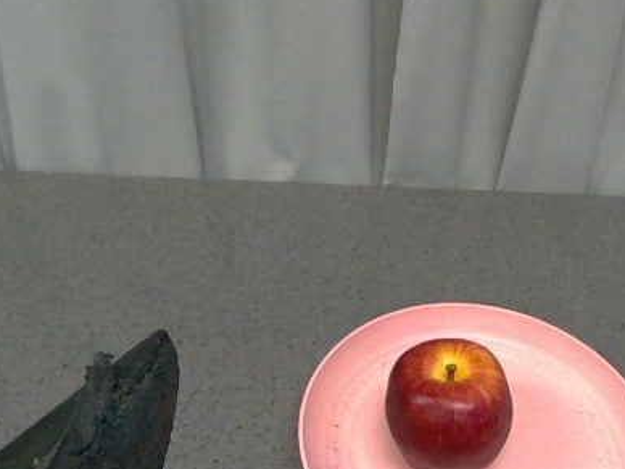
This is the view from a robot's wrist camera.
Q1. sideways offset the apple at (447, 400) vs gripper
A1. 3.0 centimetres to the right

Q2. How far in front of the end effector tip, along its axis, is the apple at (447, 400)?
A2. 19.0 centimetres

